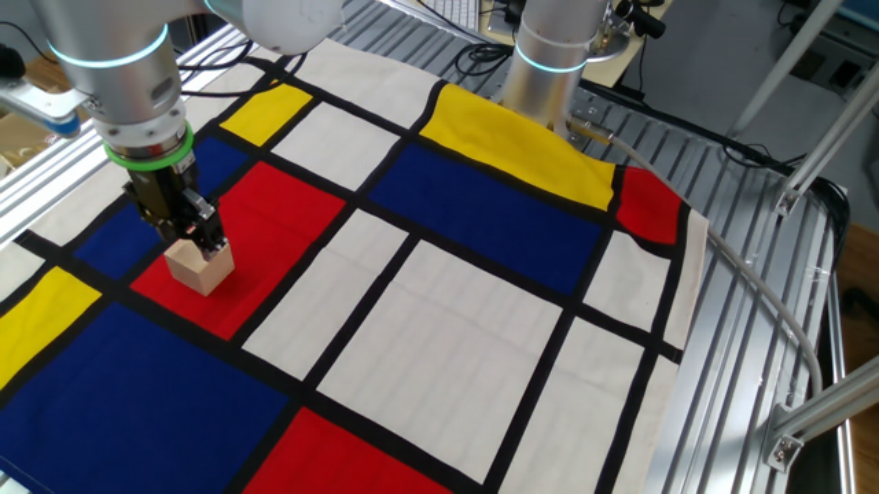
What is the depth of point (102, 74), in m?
0.548
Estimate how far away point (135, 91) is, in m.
0.569
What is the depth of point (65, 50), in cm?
52.6
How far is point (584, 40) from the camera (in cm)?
97.9
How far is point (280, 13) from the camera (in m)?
0.497
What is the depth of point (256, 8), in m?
0.490
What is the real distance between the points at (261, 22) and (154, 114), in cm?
17.4
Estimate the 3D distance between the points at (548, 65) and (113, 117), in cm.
66.7
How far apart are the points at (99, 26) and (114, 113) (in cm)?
9.4
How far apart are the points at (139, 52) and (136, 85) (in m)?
0.032
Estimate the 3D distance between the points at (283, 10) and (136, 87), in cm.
17.2
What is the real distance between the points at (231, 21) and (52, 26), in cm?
14.2
